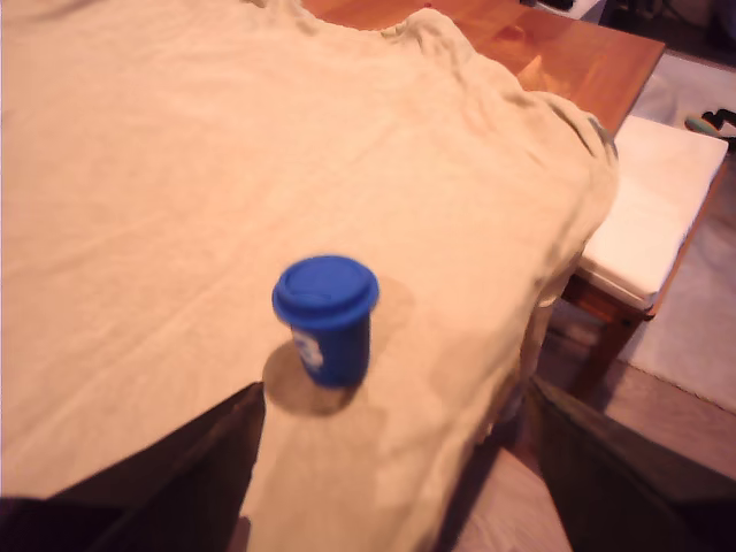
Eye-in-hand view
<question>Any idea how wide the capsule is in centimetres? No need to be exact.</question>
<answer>3 cm.</answer>
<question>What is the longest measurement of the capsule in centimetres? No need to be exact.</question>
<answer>5 cm.</answer>
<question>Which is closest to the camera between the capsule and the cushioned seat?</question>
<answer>The capsule.</answer>
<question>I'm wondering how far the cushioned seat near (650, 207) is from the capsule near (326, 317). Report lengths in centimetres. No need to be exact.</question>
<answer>69 cm.</answer>
